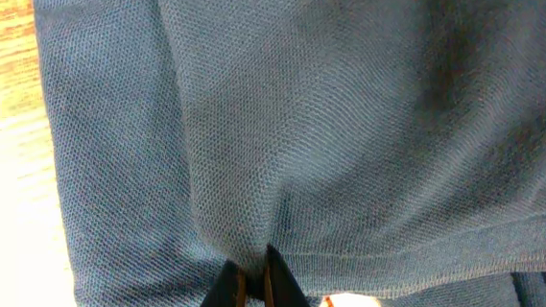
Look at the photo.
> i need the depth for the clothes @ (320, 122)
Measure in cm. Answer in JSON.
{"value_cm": 9.7}
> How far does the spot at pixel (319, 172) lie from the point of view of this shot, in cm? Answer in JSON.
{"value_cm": 9.9}
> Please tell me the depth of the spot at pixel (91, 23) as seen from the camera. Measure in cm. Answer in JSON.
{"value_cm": 8.9}
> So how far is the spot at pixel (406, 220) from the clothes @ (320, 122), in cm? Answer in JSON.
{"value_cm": 4.4}
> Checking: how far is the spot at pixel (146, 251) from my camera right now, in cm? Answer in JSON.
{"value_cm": 9.9}
